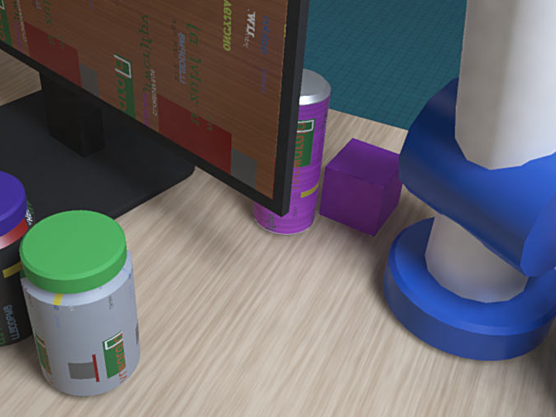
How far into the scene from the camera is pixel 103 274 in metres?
0.39

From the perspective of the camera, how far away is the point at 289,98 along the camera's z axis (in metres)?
0.41

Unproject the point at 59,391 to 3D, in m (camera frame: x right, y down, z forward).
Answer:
(-0.144, 0.121, 0.451)

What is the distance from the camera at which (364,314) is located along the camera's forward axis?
0.52 m

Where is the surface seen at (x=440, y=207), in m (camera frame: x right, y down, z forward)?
(0.109, -0.001, 0.467)

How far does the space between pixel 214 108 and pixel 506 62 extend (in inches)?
7.39

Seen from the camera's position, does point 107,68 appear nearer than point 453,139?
No

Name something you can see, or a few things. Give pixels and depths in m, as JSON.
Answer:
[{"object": "block", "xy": [361, 186], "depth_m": 0.572}, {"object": "monitor", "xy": [148, 80], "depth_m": 0.498}]

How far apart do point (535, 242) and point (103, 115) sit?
44.9 centimetres

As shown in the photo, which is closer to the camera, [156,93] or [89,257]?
[89,257]

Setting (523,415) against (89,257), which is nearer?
(89,257)

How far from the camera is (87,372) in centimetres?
42.8

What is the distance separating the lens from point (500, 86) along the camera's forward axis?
383 mm

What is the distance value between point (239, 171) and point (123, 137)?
236mm

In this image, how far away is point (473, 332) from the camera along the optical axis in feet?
1.56

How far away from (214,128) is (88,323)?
0.16m

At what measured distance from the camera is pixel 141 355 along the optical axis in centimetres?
47.9

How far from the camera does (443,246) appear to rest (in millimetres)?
489
